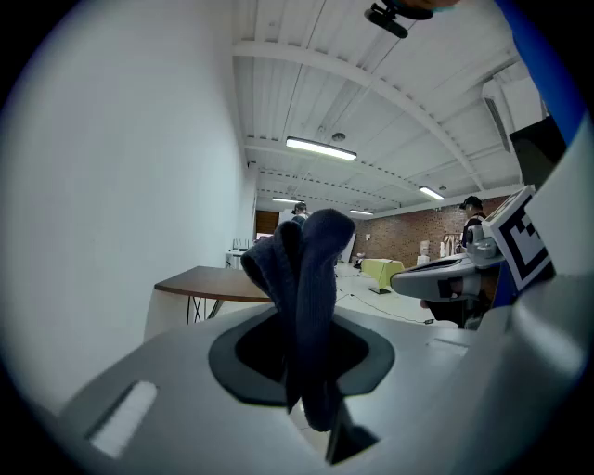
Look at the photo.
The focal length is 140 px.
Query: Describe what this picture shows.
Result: A fisheye view from a gripper holding dark blue fabric in a white room with a brick wall, a brown table and people in the background.
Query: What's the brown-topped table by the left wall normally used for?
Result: It's used for putting things on or working at.
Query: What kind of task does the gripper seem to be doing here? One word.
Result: Grasping
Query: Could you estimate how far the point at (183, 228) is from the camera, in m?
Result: About 0.86 m
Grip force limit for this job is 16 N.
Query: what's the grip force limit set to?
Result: 16 N
